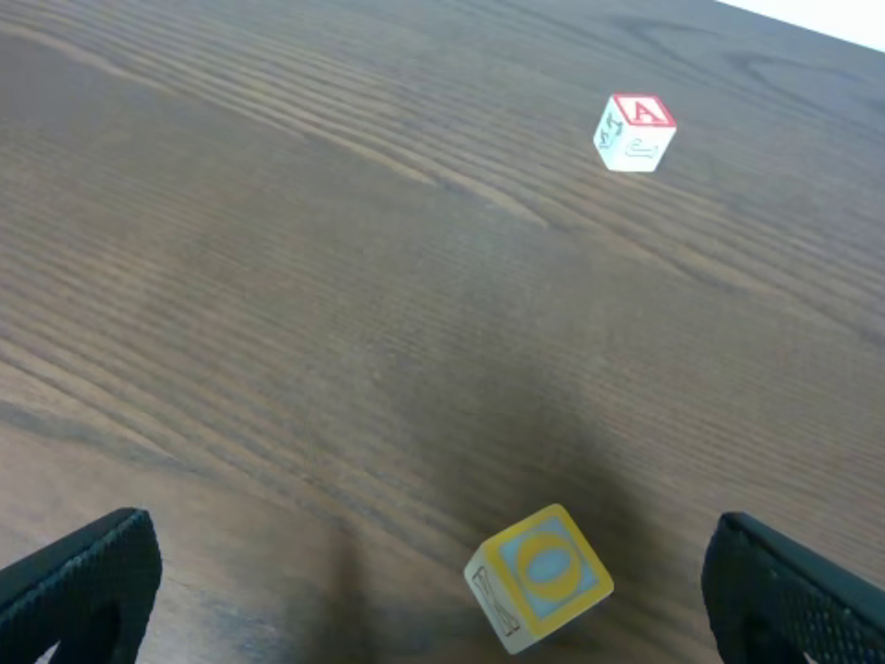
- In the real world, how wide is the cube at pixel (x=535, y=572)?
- approx. 38 mm
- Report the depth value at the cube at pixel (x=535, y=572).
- approx. 170 mm
